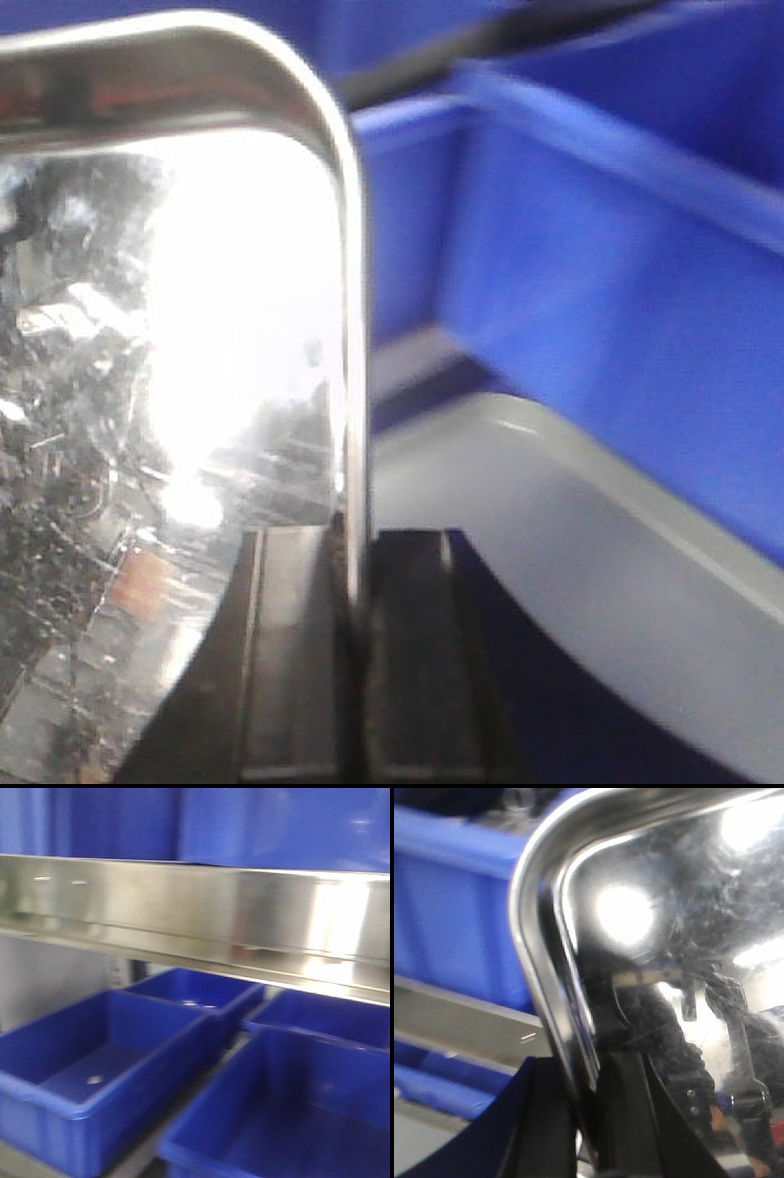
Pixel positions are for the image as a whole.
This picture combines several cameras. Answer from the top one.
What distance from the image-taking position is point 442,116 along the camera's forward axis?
0.416 metres

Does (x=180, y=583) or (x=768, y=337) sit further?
(x=768, y=337)

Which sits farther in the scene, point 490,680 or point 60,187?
point 60,187

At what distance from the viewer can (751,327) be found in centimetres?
36.4

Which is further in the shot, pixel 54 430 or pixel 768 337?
pixel 768 337

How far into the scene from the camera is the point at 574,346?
43.9 cm

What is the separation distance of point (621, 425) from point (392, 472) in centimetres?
12.7

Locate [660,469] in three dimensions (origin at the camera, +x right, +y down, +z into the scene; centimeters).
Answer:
(13.9, 4.0, 43.5)

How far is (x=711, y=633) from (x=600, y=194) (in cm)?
20.6

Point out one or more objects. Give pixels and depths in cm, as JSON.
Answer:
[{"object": "silver tray", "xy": [64, 410], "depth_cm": 16.7}]

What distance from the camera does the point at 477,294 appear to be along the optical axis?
47.4cm

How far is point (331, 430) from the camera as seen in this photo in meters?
0.148

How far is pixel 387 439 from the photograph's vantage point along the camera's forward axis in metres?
0.487

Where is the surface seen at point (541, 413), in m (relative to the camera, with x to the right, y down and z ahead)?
(0.086, 0.012, 0.474)

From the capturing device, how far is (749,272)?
1.158 ft

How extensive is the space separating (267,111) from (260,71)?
1.3 centimetres

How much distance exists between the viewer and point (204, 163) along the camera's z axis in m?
0.163

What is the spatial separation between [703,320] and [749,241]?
0.047 m
